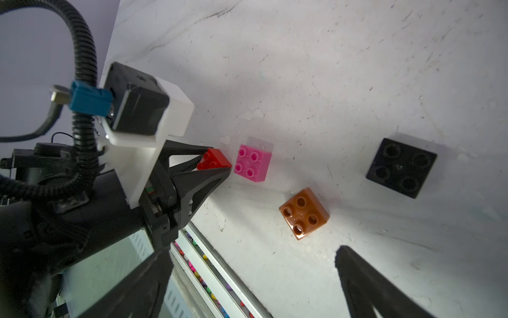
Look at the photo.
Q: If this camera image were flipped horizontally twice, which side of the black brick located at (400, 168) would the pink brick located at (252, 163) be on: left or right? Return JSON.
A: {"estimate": "left"}
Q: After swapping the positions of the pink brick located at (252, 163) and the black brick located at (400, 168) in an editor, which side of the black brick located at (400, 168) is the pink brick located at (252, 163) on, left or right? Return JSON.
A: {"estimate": "right"}
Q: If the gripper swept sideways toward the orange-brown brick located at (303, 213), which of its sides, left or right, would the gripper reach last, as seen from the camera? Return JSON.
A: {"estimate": "right"}
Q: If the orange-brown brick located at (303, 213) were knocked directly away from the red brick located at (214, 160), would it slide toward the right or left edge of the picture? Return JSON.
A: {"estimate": "right"}
